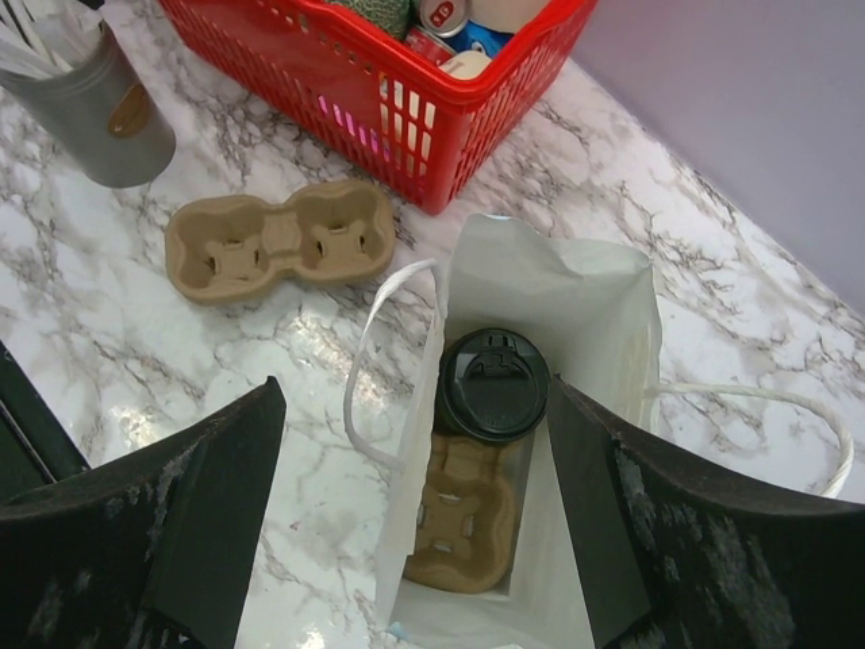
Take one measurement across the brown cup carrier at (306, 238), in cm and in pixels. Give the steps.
True size ≈ 21.4 cm
Edge pixels: (167, 257), (393, 227)
Apparent size = √((393 − 167)² + (257 − 227)²) = 228 px
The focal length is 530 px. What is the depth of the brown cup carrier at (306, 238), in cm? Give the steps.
Distance = focal length × true size / apparent size = 530 × 21.4 / 228 = 49.7 cm
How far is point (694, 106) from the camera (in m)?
0.591
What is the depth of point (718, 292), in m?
0.589
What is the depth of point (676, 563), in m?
0.071
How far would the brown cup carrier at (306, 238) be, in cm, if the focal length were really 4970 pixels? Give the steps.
Distance = focal length × true size / apparent size = 4970 × 21.4 / 228 = 466.5 cm
